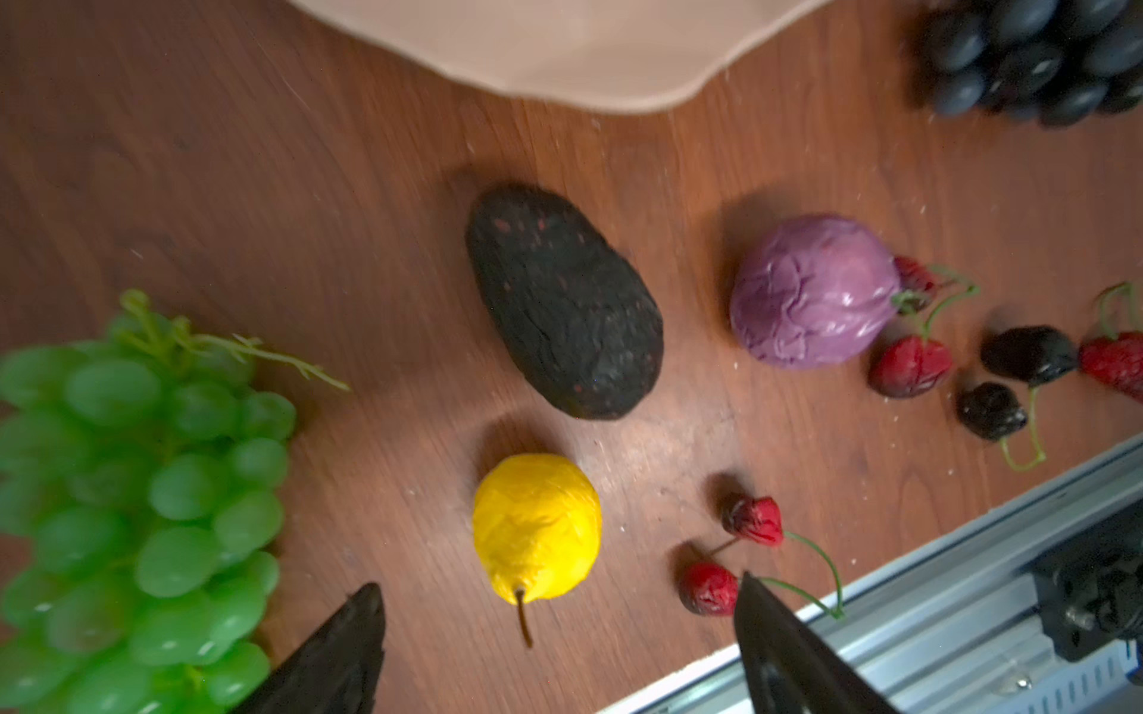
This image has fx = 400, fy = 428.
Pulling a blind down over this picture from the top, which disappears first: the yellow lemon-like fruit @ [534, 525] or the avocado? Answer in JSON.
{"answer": "the avocado"}
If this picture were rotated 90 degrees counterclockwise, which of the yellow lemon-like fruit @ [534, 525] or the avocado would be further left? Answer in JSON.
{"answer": "the avocado"}
